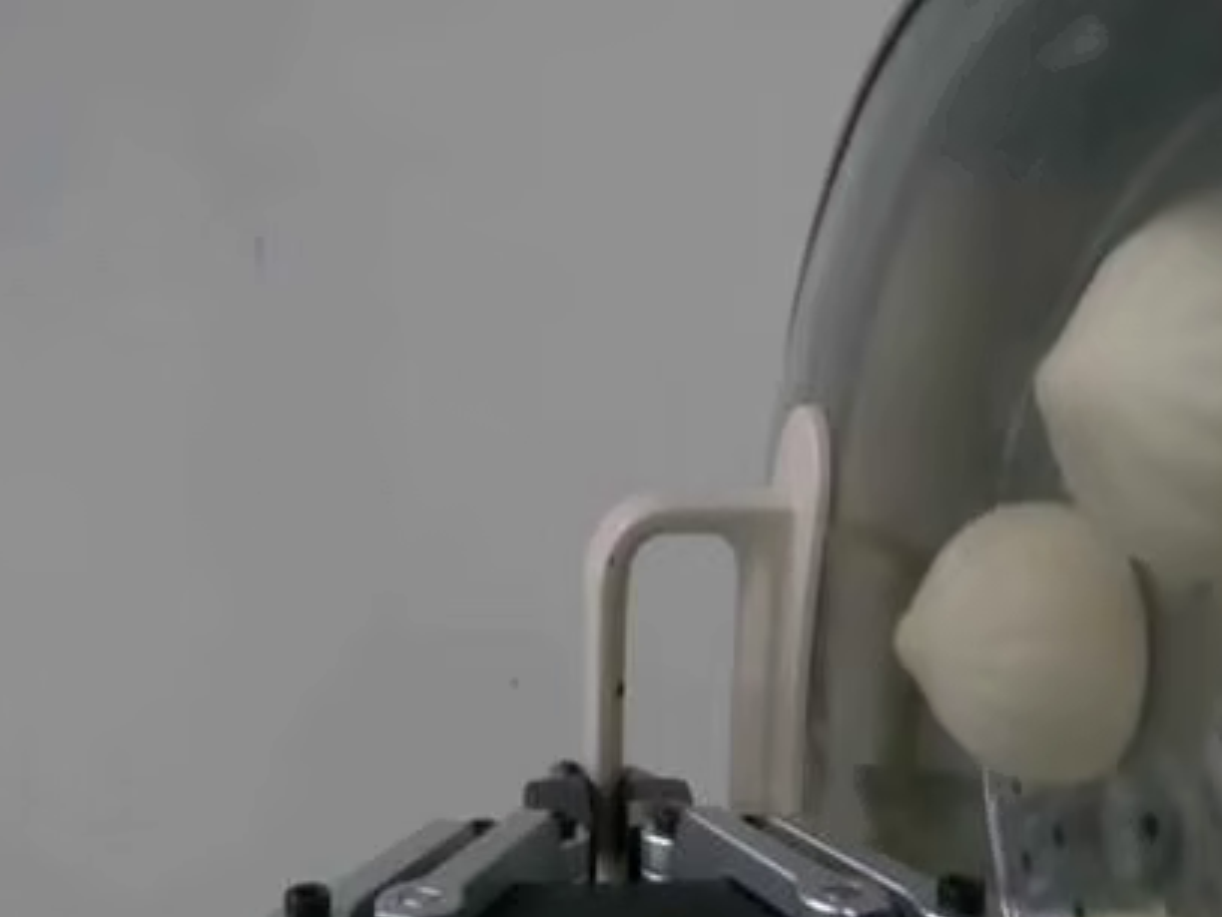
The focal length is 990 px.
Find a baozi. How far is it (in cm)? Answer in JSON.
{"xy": [1025, 621], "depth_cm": 25.3}
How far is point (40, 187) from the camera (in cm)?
49.8
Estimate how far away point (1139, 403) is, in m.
0.192
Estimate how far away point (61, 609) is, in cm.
53.2
